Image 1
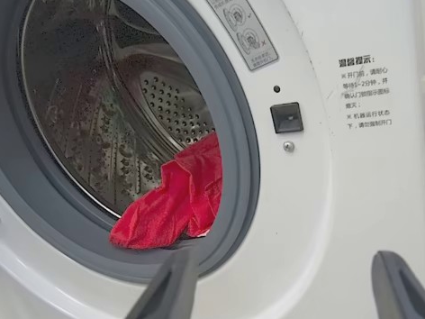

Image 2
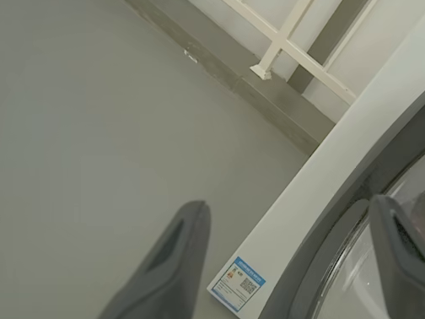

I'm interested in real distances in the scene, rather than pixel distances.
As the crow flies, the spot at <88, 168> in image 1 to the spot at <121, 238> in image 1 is fourteen centimetres.
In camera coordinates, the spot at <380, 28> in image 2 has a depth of one hundred sixteen centimetres.
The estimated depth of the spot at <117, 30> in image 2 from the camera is one hundred twenty-eight centimetres.
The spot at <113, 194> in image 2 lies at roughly eighty-four centimetres from the camera.
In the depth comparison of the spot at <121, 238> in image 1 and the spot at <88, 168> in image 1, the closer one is the spot at <121, 238> in image 1.
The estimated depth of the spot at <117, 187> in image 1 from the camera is sixty-one centimetres.
